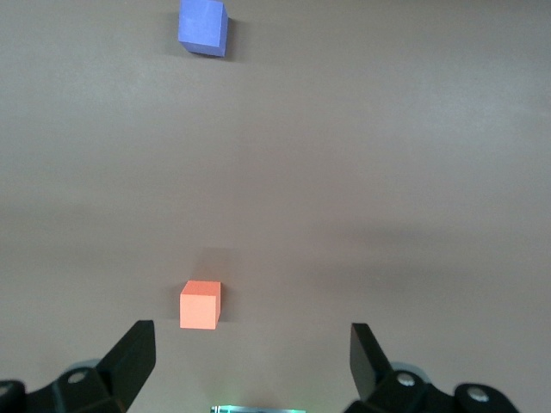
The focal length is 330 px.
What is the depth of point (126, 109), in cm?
54.7
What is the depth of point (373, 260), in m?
0.613
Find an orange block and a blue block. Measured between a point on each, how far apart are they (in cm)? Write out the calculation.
Orange block: at (200, 297), depth ≈ 56.0 cm
Blue block: at (203, 17), depth ≈ 47.8 cm
Offset in the image plane ≈ 42.7 cm
Depth offset = 56.0 - 47.8 = 8.2 cm
Distance = √(offset in the image plane² + depth offset²) = √(42.7² + 8.2²) = 43.5 cm
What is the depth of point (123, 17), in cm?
51.9
